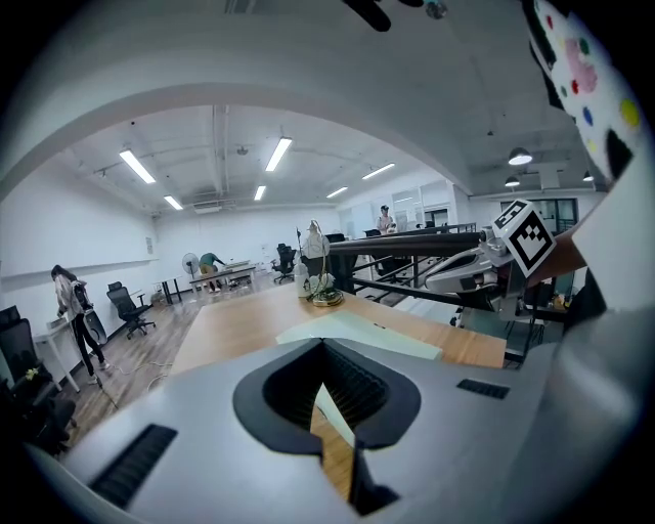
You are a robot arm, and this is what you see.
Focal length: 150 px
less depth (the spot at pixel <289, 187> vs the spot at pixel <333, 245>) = spot at pixel <333, 245>
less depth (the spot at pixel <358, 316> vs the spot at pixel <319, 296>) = spot at pixel <358, 316>
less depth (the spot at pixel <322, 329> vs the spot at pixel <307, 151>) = spot at pixel <322, 329>
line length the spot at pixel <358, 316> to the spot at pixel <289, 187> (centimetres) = 643
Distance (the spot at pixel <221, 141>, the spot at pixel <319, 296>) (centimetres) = 378
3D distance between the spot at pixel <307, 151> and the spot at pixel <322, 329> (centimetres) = 451
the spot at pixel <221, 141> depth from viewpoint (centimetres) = 234
